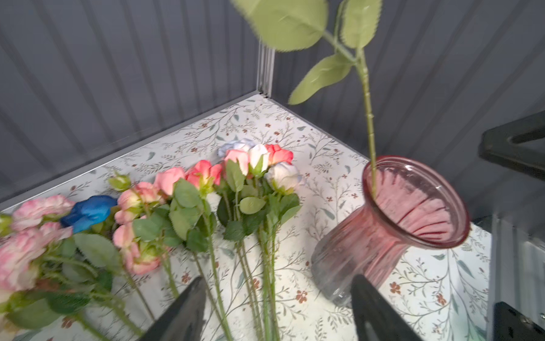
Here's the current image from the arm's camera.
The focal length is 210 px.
deeper object, the spot at pixel x=501, y=35 vs the spot at pixel x=386, y=249 ... the spot at pixel x=501, y=35
the spot at pixel x=323, y=168 vs the spot at pixel x=486, y=340 closest ... the spot at pixel x=486, y=340
camera-to-spot at pixel x=185, y=157 distance ... 49 centimeters
